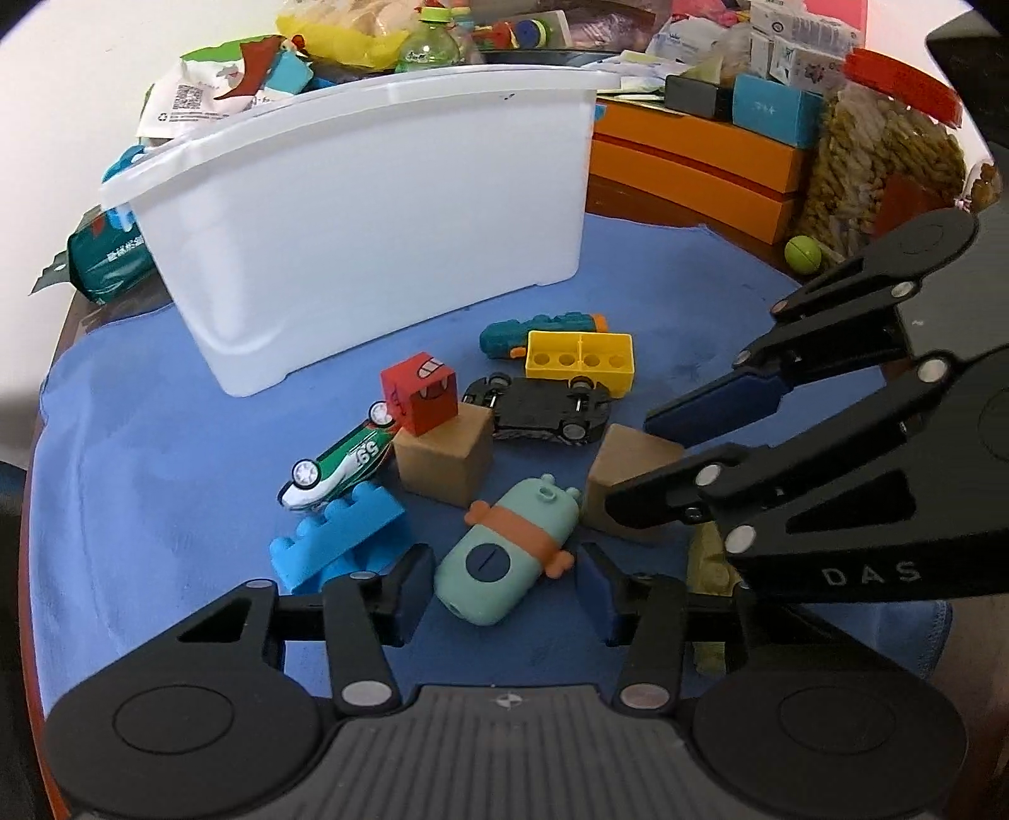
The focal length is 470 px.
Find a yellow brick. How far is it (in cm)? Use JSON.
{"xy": [581, 360], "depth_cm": 20.8}
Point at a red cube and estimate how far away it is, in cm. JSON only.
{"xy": [420, 395], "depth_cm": 16.0}
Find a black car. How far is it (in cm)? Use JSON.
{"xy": [543, 410], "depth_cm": 19.8}
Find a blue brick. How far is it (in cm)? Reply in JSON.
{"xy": [341, 537], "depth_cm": 14.8}
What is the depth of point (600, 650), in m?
0.14
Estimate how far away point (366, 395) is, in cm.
22.7
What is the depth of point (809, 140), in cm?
29.8
